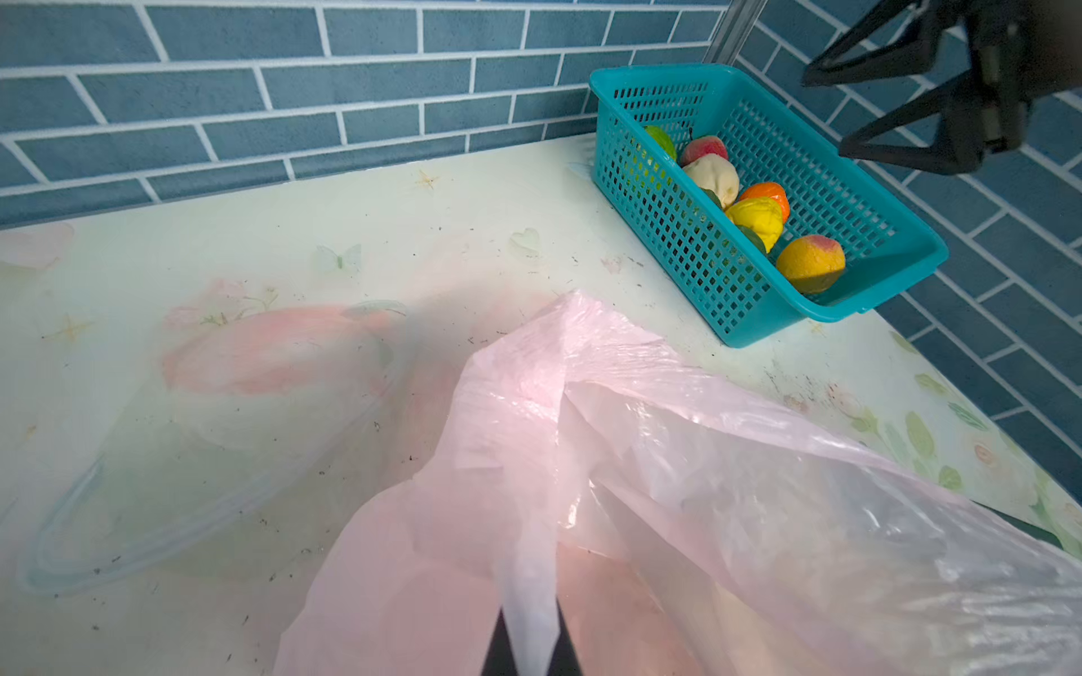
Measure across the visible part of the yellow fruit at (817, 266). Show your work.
Actual span ≈ 6.3 cm
Edges: (793, 241), (833, 282)
Span in pixels = √((833 − 793)² + (282 − 241)²) = 57 px
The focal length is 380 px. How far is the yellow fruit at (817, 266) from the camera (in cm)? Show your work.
Depth = focal length × actual span ÷ span in pixels = 380 × 6.3 ÷ 57 = 42.0 cm
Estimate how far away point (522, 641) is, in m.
0.071
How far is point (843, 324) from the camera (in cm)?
47.3
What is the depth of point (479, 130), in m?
0.497
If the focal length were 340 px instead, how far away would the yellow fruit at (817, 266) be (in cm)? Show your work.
Depth = focal length × actual span ÷ span in pixels = 340 × 6.3 ÷ 57 = 37.6 cm
